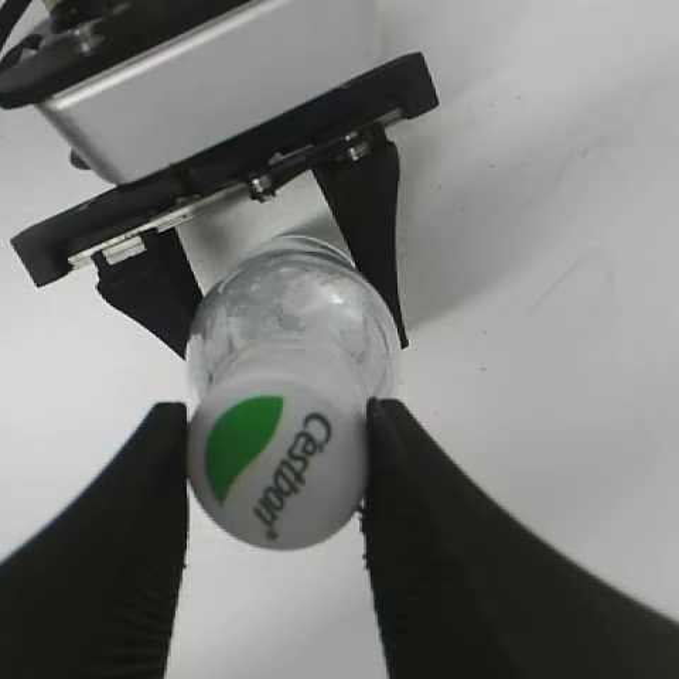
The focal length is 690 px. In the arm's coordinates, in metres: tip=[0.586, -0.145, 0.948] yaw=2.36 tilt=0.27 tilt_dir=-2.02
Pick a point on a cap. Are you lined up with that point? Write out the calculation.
Cap: pixel (276, 468)
Where the gripper would land: (279, 458)
Offset right in the image: about 0.000 m
Offset up in the image: about 0.004 m
Image right, in the arm's axes = (cos(yaw), sin(yaw)) = (cos(2.36), sin(2.36)) = (-0.710, 0.704)
Image up, in the arm's axes = (-sin(yaw), cos(yaw)) = (-0.704, -0.710)
Move = offset right * image right + offset up * image up = 0.000 * (-0.710, 0.704) + 0.004 * (-0.704, -0.710) = (-0.003, -0.003) m
Target = tip + move = (0.586, -0.145) + (-0.003, -0.003) = (0.583, -0.148) m
Distance to move = sqrt((-0.003)^2 + (-0.003)^2) = 0.004 m
Lined up (within 0.02 m)? 0.004 < 0.02, so yes
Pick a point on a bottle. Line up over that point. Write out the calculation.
Bottle: pixel (290, 318)
Where the gripper would land: (279, 458)
Offset right in the image: about -0.001 m
Offset up in the image: about 0.019 m
Image right, in the arm's axes = (cos(yaw), sin(yaw)) = (cos(2.36), sin(2.36)) = (-0.710, 0.704)
Image up, in the arm's axes = (-sin(yaw), cos(yaw)) = (-0.704, -0.710)
Move = offset right * image right + offset up * image up = -0.001 * (-0.710, 0.704) + 0.019 * (-0.704, -0.710) = (-0.013, -0.014) m
Target = tip + move = (0.586, -0.145) + (-0.013, -0.014) = (0.573, -0.159) m
Distance to move = sqrt((-0.013)^2 + (-0.014)^2) = 0.019 m
Lined up already (within 0.02 m)? 0.019 < 0.02, so yes
